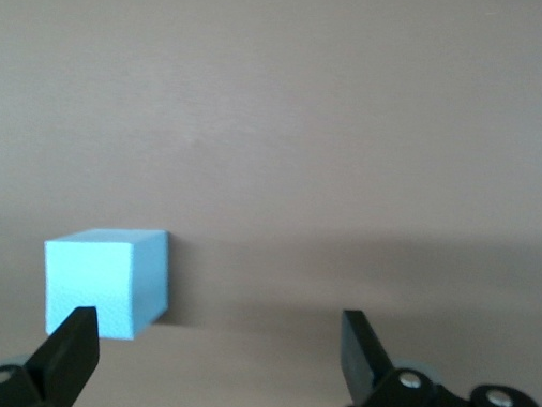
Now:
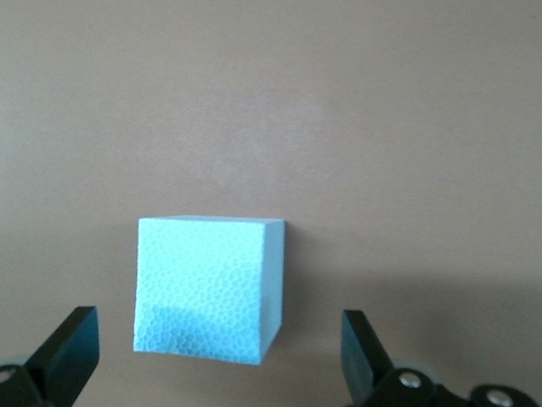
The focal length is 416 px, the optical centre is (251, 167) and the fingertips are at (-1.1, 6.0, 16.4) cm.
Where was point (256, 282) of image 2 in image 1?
[129, 284]
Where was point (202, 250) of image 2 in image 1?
[91, 262]
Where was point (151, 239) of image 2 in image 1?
[56, 256]
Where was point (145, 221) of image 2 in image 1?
[50, 243]
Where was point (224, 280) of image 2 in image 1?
[107, 283]
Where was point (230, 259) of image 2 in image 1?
[111, 269]
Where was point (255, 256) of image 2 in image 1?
[127, 267]
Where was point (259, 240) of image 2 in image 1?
[130, 255]
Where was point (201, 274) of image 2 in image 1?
[91, 280]
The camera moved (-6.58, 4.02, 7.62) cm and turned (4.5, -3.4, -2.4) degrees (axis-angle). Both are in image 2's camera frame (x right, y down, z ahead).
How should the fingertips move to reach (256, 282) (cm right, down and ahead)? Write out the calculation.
In image 1: (129, 284)
Lens distortion: small
Corrected for the turn = (129, 284) rotated by (-4.5, 3.4, 2.4) degrees = (147, 313)
Parallax in x = 147 − 256 = -109 px
Pixels from centre = 147 − 251 = -104 px
Depth = (focal length × move right − pixels from centre × move ahead) / parallax = (416 × (-6.58) − (-104) × 7.62) / (-109) = (-2737.28 − (-792.48)) / (-109) = -1944.8 / (-109) = 17.8 cm
Right of the camera = (x − centre x) × depth / focal length = (256 − 251) × 17.8 / 416 = 0.2 cm
Down from the camera = (y − centre y) × depth / focal length = (282 − 167) × 17.8 / 416 = 4.9 cm
Offset = (right, down, depth) − fingertips = (0.2, 4.9, 17.8) − (-1.1, 6.0, 16.4) = (1.3, -1.1, 1.4) cm
Between the fingers? no
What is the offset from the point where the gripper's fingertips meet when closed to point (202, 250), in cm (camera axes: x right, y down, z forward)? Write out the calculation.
In image 1: (91, 262)
Lens distortion: small
Corrected for the turn = (91, 262) rotated by (-4.5, 3.4, 2.4) degrees = (111, 288)
Parallax in x = 111 − 202 = -91 px
Pixels from centre = 111 − 251 = -140 px
Depth = (focal length × move right − pixels from centre × move ahead) / parallax = (416 × (-6.58) − (-140) × 7.62) / (-91) = (-2737.28 − (-1066.8)) / (-91) = -1670.48 / (-91) = 18.4 cm
Right of the camera = (x − centre x) × depth / focal length = (202 − 251) × 18.4 / 416 = -2.2 cm
Down from the camera = (y − centre y) × depth / focal length = (250 − 167) × 18.4 / 416 = 3.7 cm
Offset = (right, down, depth) − fingertips = (-2.2, 3.7, 18.4) − (-1.1, 6.0, 16.4) = (-1.1, -2.3, 2.0) cm
Between the fingers? no
